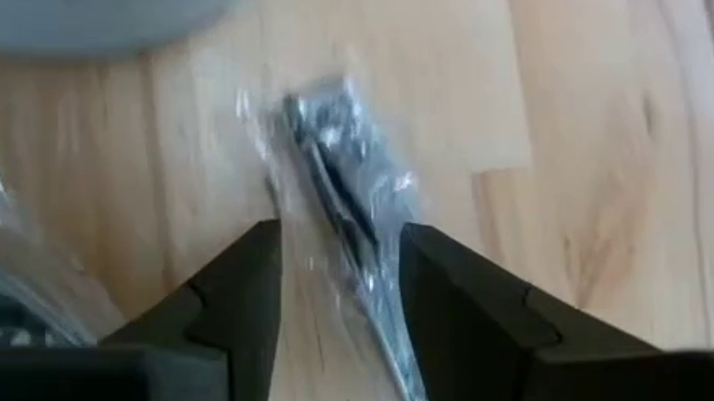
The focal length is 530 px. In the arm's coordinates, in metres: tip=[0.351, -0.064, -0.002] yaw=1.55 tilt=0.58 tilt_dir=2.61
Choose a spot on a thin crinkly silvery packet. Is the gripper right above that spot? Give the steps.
Thin crinkly silvery packet: pixel (343, 186)
Spot straight below the gripper: (322, 236)
Error right in the image ≈ 0.006 m
Error up in the image ≈ 0.011 m
Image right, in the arm's axes = (cos(yaw), sin(yaw)) = (cos(1.55), sin(1.55)) = (0.021, 1.000)
Image up, in the arm's axes = (-sin(yaw), cos(yaw)) = (-1.000, 0.021)
Move = error right × image right + error up × image up = 0.006 × (0.021, 1.000) + 0.011 × (-1.000, 0.021) = (-0.011, 0.006) m
New position = tip + move = (0.351, -0.064) + (-0.011, 0.006) = (0.340, -0.058) m
Length of the move = √((-0.011)² + 0.006²) = 0.013 m
Lined up (within 0.02 m)? 0.013 < 0.02, so yes
